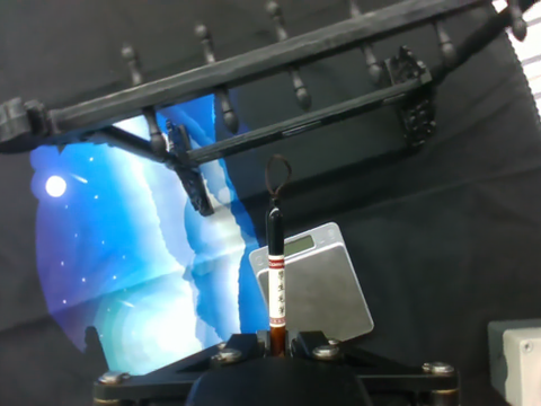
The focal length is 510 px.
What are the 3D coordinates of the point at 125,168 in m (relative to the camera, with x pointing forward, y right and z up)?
(0.584, -0.164, 0.039)

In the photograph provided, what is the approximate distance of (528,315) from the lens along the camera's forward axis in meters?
0.566

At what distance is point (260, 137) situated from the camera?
17.77 inches

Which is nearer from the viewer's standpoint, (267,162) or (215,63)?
(215,63)

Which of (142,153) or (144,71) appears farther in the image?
(144,71)

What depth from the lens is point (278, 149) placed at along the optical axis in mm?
578

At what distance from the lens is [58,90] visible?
587 mm

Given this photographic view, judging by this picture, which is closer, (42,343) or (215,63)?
(215,63)

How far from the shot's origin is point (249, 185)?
578 mm

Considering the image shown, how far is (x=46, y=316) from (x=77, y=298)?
0.039 metres

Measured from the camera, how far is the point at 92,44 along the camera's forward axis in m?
0.586

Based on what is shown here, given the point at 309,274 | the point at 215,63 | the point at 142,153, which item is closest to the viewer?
the point at 215,63

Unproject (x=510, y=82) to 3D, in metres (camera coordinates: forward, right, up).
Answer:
(0.571, 0.271, 0.136)

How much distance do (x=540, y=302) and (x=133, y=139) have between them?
19.08 inches

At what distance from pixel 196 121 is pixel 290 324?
251mm

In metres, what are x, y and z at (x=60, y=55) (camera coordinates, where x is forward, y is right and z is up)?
(0.588, -0.238, 0.167)

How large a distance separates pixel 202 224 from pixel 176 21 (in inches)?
9.15

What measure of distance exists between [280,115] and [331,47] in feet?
1.144

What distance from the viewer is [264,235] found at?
22.67 inches

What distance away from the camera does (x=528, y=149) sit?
0.569m

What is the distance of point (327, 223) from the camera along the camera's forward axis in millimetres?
574

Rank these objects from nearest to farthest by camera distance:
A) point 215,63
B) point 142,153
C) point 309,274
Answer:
point 215,63 → point 142,153 → point 309,274

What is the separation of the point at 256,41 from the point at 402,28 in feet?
1.206
